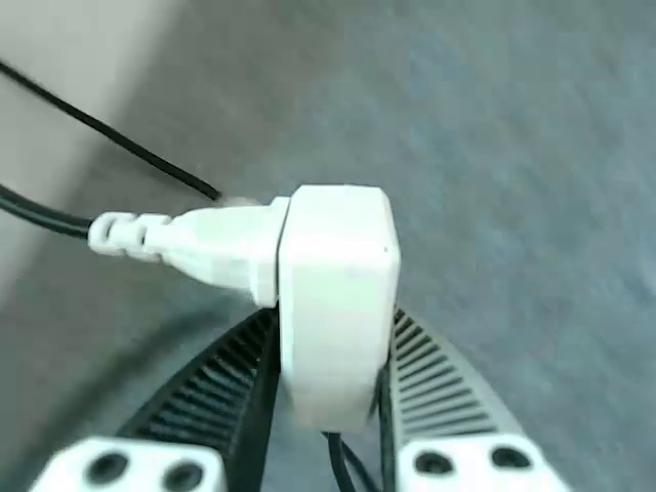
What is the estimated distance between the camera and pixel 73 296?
0.269m

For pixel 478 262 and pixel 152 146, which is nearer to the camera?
pixel 478 262

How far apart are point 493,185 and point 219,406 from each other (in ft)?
0.434

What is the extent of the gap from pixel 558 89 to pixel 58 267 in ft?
0.896

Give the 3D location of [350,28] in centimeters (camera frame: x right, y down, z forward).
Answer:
(0.9, -9.2, 19.5)

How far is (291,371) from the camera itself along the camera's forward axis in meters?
0.107

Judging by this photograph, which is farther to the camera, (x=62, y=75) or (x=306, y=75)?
(x=62, y=75)

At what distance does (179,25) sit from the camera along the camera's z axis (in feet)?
0.761

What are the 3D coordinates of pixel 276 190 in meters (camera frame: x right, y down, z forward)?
(-0.024, -0.026, 0.214)

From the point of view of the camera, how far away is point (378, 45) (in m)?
0.191

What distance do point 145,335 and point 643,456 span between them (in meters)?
0.226

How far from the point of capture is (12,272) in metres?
0.291

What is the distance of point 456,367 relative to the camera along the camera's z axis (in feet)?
0.315

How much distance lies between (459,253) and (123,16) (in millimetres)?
212

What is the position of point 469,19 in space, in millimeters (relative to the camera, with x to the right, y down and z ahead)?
(54, -86, 176)

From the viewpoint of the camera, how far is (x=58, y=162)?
0.270m

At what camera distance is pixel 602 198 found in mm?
163

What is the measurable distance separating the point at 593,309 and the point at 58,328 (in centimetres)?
27.8

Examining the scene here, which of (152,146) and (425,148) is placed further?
(152,146)

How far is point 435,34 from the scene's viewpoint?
0.181m

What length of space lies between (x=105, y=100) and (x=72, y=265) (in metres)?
0.096
